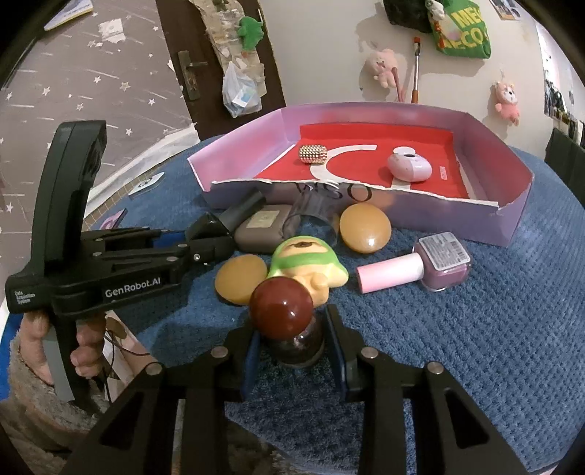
The camera is separated from point 201,295 by 16.2 cm.
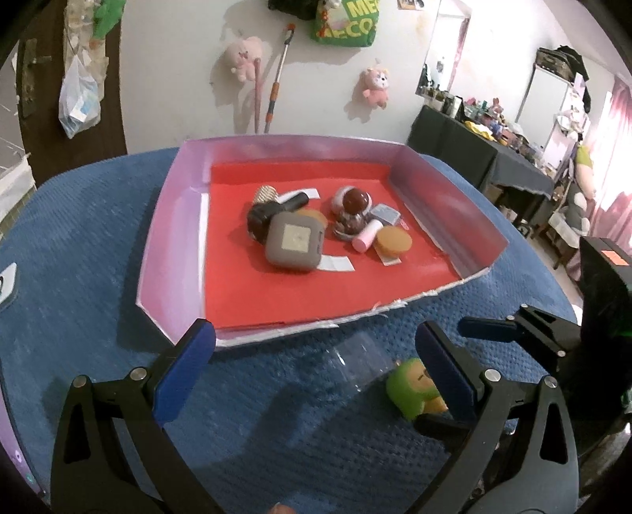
The camera is separated from point 274,385 by 14.7 cm.
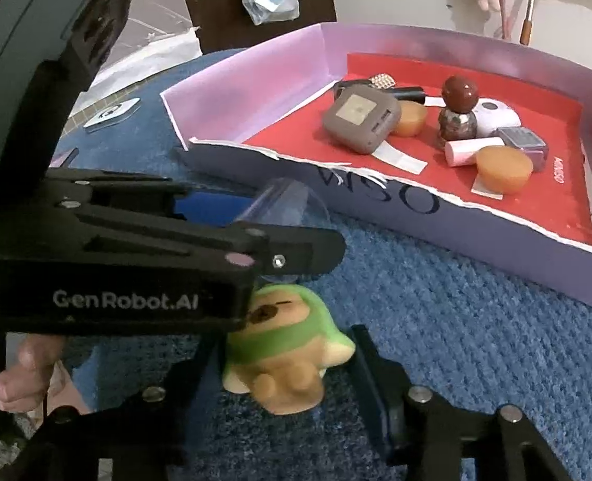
The camera is separated from point 192,292 by 6.7 cm.
